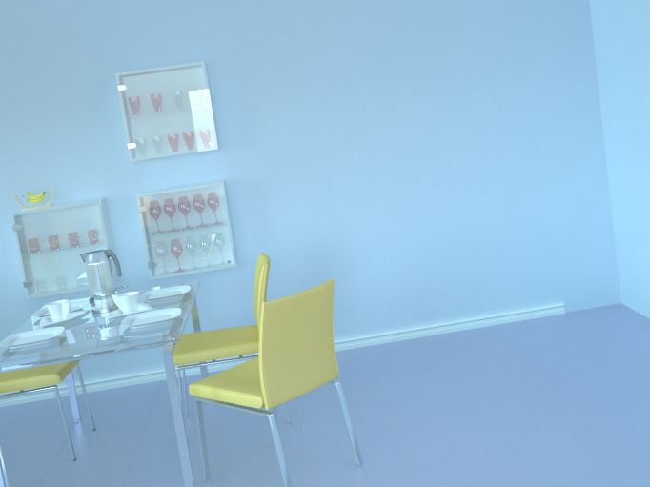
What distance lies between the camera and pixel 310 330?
2941 mm

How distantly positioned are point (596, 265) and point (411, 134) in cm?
129

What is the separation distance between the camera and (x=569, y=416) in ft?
10.7

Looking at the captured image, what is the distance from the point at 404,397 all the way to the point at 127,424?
4.24ft

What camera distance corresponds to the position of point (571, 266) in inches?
187

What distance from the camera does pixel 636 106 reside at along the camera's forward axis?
4.16 meters

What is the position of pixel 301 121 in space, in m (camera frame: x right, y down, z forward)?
(-0.12, -0.65, 4.51)

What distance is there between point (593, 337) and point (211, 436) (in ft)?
6.41

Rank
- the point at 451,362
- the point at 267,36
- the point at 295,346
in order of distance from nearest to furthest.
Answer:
the point at 295,346 → the point at 451,362 → the point at 267,36

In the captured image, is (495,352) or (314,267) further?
(314,267)

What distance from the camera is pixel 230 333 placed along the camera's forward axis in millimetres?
3832

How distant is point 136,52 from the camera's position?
439 cm

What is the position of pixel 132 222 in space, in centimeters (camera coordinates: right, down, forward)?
(-103, -11, 450)

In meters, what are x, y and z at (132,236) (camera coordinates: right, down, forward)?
(-1.02, -0.04, 4.51)

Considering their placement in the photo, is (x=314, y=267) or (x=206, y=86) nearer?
(x=206, y=86)

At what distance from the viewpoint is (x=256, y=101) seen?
4477mm

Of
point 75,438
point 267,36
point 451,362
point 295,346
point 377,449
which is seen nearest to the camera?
point 295,346

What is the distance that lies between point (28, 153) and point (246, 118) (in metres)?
1.15

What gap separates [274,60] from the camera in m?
4.46

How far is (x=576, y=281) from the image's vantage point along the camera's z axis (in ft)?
15.6

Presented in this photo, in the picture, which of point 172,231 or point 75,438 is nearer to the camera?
point 75,438

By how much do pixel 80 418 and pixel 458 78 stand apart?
2.61 metres

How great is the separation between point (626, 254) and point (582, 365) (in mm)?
1024
